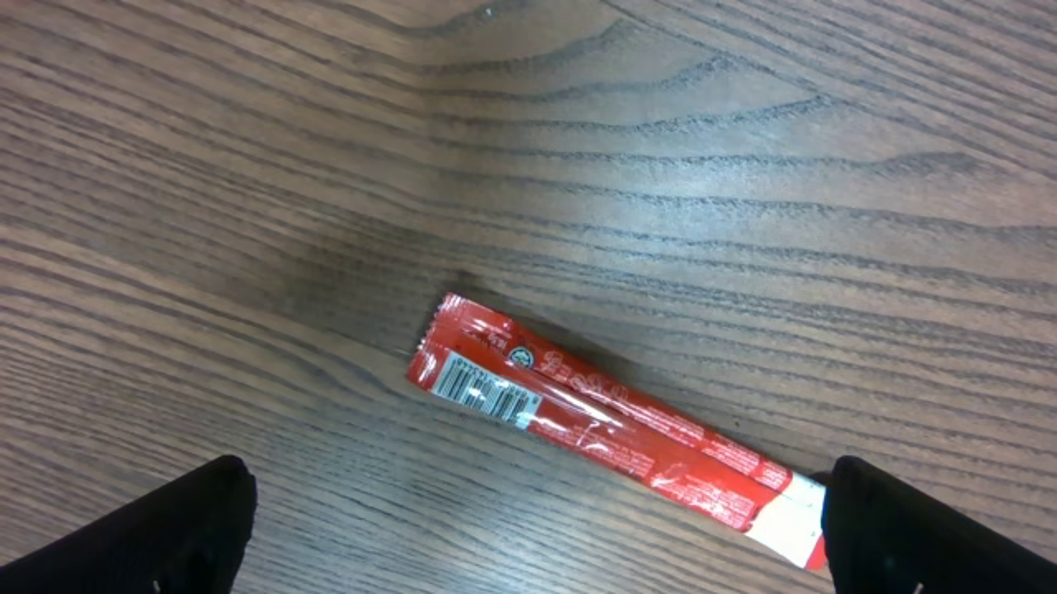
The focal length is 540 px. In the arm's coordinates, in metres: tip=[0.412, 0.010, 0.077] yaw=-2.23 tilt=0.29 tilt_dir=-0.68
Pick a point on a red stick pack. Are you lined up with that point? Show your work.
Red stick pack: at (471, 368)
Spot straight below the gripper: (526, 368)
Offset right in the picture ≈ -0.017 m
Offset up in the picture ≈ -0.001 m
Picture right, in the arm's axes = (cos(yaw), sin(yaw)) = (cos(-2.23), sin(-2.23)) = (-0.612, -0.790)
Picture up, in the arm's axes = (-sin(yaw), cos(yaw)) = (0.790, -0.612)
Move = offset right × picture right + offset up × picture up = -0.017 × (-0.612, -0.790) + (-0.001) × (0.790, -0.612) = (0.010, 0.014) m
New position = tip + move = (0.412, 0.010) + (0.010, 0.014) = (0.422, 0.024) m
Distance to move = √(0.010² + 0.014²) = 0.017 m
Lined up (within 0.02 m)? 0.017 < 0.02, so yes
